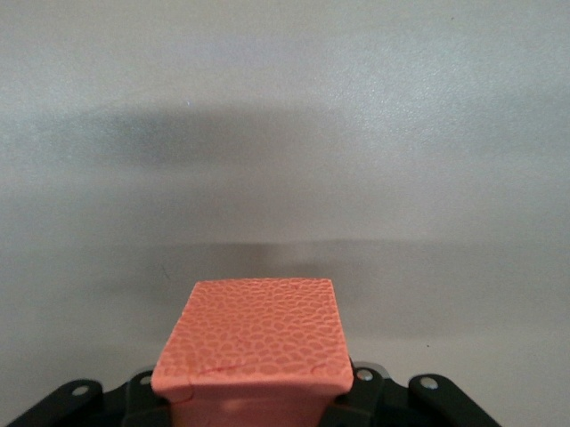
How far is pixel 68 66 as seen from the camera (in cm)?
19.1

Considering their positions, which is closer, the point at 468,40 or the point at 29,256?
the point at 468,40

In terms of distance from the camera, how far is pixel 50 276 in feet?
0.74

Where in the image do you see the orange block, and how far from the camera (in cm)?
[254, 342], 10.8 cm

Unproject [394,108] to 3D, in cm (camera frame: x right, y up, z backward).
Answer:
(6.0, 5.9, -19.0)

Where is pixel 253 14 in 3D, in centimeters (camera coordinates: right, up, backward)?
(-1.8, 10.6, -18.1)

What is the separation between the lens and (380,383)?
0.11 meters

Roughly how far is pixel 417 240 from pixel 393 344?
7.4 centimetres

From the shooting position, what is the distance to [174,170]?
0.669 ft

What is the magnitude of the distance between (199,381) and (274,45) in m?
0.17

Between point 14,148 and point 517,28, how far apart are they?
0.951 feet

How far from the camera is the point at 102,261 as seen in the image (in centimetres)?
22.1

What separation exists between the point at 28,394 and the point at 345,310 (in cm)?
23.9

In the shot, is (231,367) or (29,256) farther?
(29,256)

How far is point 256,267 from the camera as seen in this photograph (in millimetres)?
218

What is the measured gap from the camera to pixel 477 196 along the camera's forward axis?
0.662 feet

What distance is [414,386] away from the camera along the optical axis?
105mm

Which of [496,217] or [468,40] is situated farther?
[496,217]
